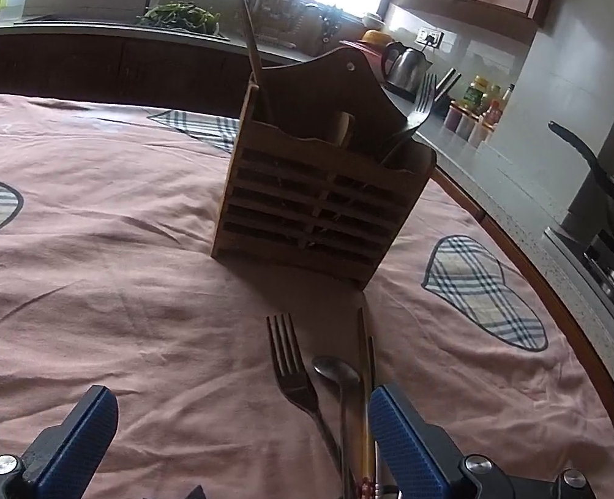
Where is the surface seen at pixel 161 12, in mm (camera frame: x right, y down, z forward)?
(-525, -973, 1222)

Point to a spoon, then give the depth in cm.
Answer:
(341, 387), 23.8 cm

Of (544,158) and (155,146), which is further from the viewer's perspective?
(544,158)

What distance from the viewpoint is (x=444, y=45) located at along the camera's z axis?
4.867ft

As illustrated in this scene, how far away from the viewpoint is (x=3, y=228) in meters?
0.226

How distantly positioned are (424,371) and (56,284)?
0.280 m

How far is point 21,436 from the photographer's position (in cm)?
12.6

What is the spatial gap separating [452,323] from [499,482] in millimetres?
308

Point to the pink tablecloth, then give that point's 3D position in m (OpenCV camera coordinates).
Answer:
(75, 265), at (-0.160, 0.008, 0.229)

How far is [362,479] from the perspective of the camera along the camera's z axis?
0.186m

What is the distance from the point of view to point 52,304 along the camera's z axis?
0.637 feet

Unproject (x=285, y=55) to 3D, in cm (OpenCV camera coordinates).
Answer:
(-5.3, -72.7, 128.5)

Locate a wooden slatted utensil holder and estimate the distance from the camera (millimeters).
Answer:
(314, 191), 280 millimeters

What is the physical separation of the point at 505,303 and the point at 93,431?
454 millimetres

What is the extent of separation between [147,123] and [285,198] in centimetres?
30.9

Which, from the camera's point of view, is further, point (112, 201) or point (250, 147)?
point (112, 201)

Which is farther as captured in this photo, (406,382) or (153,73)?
(153,73)

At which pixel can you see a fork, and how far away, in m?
(292, 369), 0.236 m

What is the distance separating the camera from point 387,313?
326mm

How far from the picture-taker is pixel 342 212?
29.1 cm

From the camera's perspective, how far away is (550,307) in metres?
0.491
